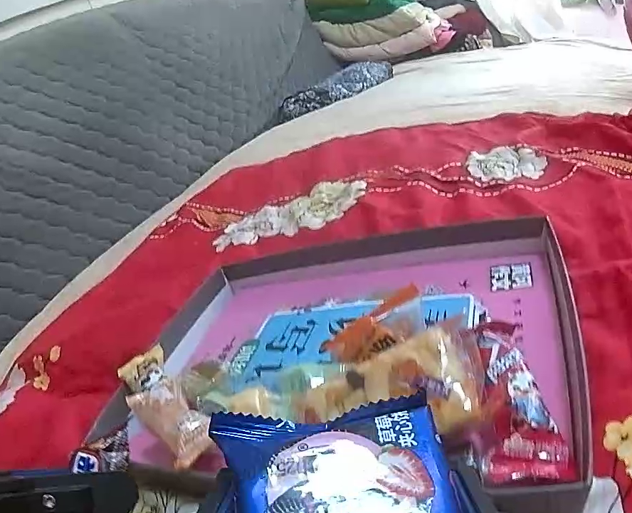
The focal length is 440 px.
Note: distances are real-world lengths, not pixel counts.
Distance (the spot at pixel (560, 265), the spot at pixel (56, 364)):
50.6 cm.
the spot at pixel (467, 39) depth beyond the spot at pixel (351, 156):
107.7 cm.
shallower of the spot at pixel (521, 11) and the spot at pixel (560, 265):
The spot at pixel (560, 265).
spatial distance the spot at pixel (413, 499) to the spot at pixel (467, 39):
205.8 cm.
